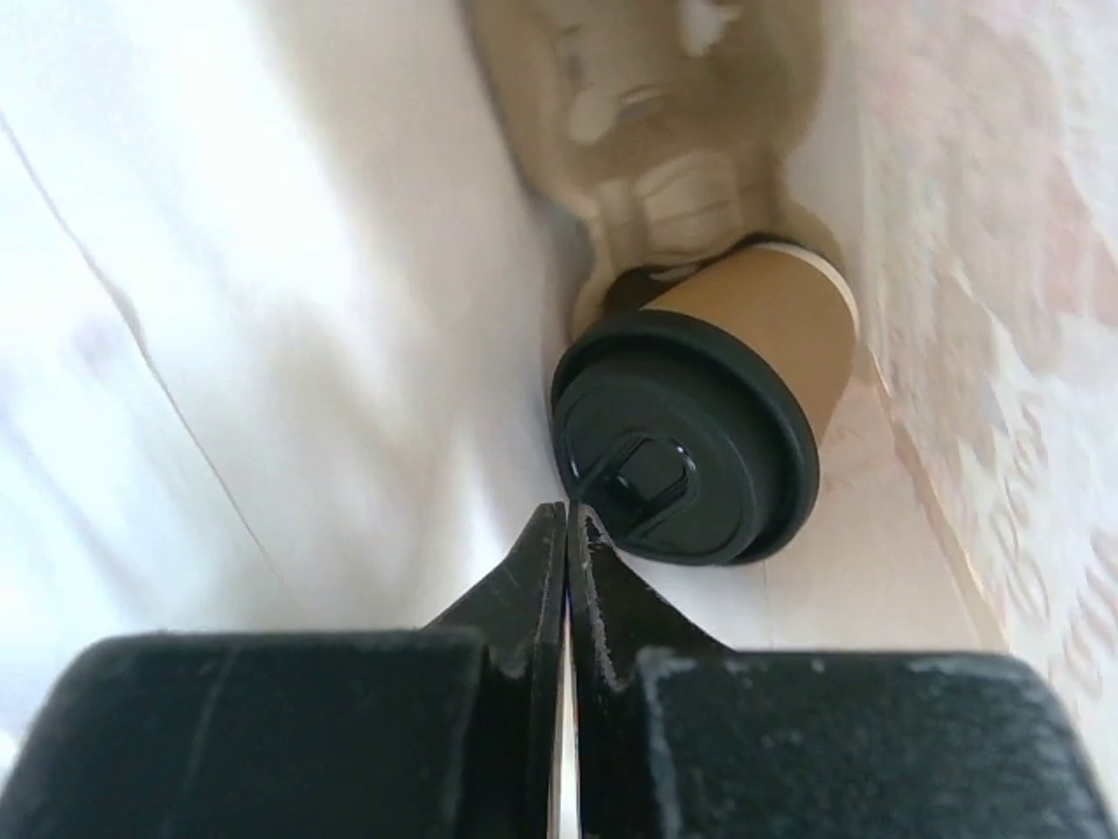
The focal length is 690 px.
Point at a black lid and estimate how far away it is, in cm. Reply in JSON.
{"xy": [682, 437], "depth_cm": 23.9}
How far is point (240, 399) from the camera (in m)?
0.25
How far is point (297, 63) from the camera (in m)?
0.23
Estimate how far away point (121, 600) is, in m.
0.26
